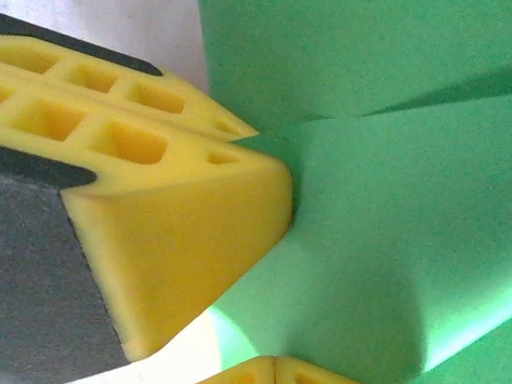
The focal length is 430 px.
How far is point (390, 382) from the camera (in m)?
0.07
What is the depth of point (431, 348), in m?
0.07
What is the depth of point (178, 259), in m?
0.07
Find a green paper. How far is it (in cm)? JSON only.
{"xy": [445, 216], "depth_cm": 6.0}
